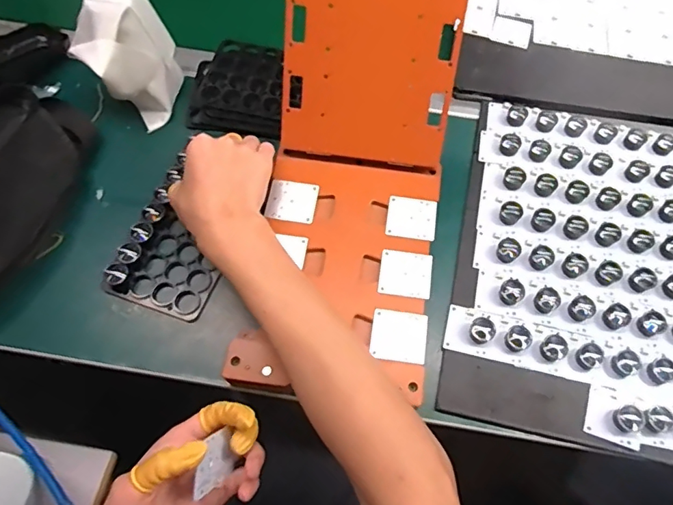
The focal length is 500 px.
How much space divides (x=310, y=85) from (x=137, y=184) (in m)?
0.229

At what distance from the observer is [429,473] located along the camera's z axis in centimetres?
30.5

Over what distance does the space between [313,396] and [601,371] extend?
0.926 ft

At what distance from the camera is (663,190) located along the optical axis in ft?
1.743

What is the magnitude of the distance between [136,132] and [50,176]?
0.104 meters

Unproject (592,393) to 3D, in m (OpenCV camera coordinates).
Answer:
(0.234, 0.128, 0.440)

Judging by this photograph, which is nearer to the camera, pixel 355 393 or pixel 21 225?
pixel 355 393

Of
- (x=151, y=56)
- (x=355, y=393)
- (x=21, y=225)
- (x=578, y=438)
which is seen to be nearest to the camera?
(x=355, y=393)

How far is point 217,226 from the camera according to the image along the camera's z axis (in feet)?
1.325

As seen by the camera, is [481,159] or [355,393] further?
[481,159]

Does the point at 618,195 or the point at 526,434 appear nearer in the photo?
the point at 526,434

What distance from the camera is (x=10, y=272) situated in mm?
465

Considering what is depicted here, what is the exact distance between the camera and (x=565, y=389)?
44.2cm

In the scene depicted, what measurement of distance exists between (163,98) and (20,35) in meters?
0.203

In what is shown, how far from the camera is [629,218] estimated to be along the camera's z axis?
0.517 meters

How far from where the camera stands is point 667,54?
1.980 ft

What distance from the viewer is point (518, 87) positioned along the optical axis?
58.6 centimetres

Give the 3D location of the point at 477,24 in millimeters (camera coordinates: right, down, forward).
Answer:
(181, -291, 625)

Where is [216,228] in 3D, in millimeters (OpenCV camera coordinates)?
(-96, -20, 403)

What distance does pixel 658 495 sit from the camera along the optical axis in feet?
2.727

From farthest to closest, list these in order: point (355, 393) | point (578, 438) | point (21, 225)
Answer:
point (21, 225)
point (578, 438)
point (355, 393)

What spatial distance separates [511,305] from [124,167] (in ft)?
1.432

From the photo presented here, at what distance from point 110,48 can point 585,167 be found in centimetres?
51.1
